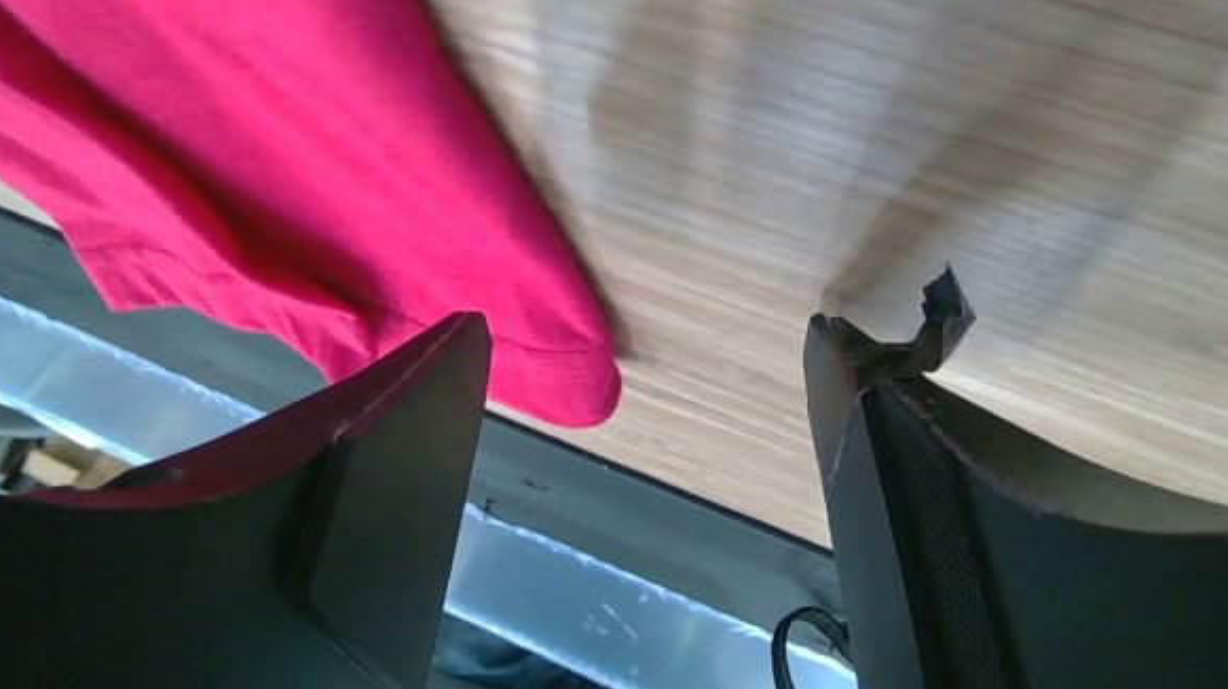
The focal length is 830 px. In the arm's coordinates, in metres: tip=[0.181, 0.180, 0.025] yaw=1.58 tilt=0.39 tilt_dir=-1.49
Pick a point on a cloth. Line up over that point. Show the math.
Cloth: at (220, 89)
Going straight down, the gripper lands at: (675, 265)
Offset right in the image ≈ -0.093 m
Offset up in the image ≈ 0.019 m
Image right, in the arm's axes = (cos(yaw), sin(yaw)) = (cos(1.58), sin(1.58)) = (-0.009, 1.000)
Image up, in the arm's axes = (-sin(yaw), cos(yaw)) = (-1.000, -0.009)
Move = offset right × image right + offset up × image up = -0.093 × (-0.009, 1.000) + 0.019 × (-1.000, -0.009) = (-0.018, -0.093) m
New position = tip + move = (0.181, 0.180) + (-0.018, -0.093) = (0.163, 0.087) m
Distance to move = √((-0.018)² + (-0.093)²) = 0.095 m
Lined up before moving (within 0.02 m)? 0.095 ≥ 0.02, so no
